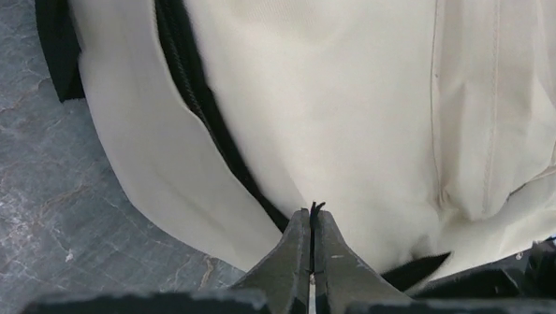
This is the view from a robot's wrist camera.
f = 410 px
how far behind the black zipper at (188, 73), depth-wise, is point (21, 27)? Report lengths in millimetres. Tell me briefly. About 43 millimetres further away.
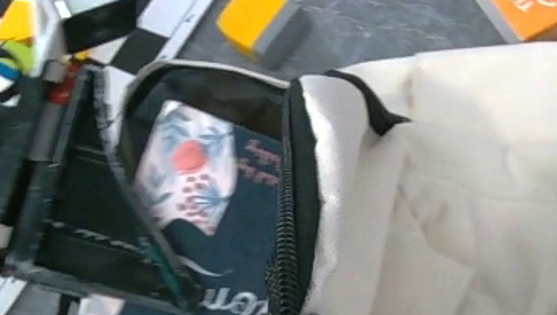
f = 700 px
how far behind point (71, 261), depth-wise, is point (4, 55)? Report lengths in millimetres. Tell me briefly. About 220 millimetres further away.
